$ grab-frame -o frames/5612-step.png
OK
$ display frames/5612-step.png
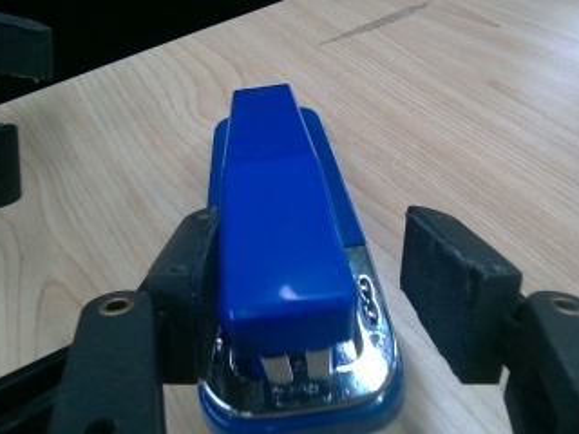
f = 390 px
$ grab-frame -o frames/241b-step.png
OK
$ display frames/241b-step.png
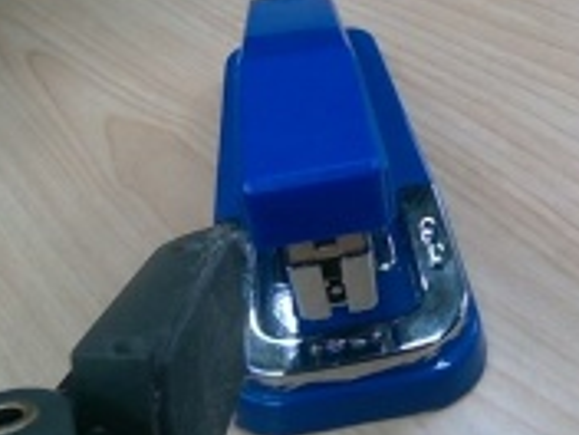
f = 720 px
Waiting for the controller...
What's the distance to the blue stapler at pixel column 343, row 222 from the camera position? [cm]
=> It's 11.6 cm away.
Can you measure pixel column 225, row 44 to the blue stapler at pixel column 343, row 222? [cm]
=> Roughly 15.9 cm.
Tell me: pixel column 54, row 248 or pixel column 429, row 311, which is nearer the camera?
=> Pixel column 429, row 311 is in front.
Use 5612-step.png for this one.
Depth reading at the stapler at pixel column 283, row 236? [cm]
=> Approximately 7.6 cm.
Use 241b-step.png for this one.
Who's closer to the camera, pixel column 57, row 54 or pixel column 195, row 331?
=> Pixel column 195, row 331, it seems.
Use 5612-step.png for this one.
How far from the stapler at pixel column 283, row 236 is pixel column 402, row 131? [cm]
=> roughly 12.8 cm
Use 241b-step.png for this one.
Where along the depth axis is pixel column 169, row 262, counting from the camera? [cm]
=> 8.9 cm.
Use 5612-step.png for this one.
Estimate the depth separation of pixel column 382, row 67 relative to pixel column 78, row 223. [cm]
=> That's about 5.8 cm.
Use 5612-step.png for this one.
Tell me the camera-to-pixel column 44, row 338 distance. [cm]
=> It's about 12.9 cm away.
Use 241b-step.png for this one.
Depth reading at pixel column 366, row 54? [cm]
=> 22.1 cm.
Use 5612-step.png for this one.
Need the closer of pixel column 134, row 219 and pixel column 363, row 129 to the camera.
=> It looks like pixel column 134, row 219 is nearer.
